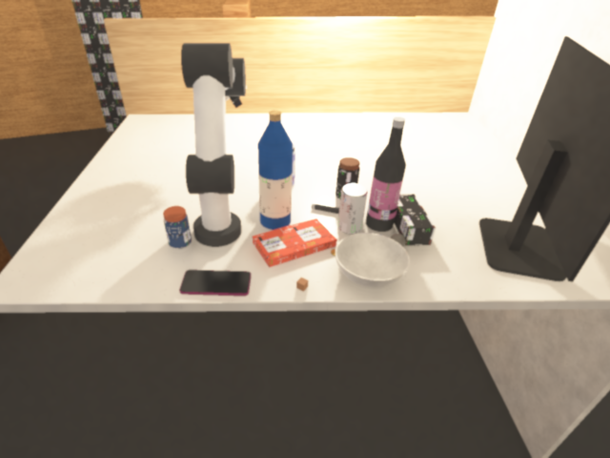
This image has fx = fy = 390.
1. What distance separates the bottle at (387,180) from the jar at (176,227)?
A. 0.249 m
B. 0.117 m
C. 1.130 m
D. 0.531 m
D
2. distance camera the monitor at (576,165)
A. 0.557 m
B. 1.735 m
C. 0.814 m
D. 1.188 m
C
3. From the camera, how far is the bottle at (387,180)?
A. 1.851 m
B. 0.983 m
B
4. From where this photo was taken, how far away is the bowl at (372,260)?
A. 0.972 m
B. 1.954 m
A
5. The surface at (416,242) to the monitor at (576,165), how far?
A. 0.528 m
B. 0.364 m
B
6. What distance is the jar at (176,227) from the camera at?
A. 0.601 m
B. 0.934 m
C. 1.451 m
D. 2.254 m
B
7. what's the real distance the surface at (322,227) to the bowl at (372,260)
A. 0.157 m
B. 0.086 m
A
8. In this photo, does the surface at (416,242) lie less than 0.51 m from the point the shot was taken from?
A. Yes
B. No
B
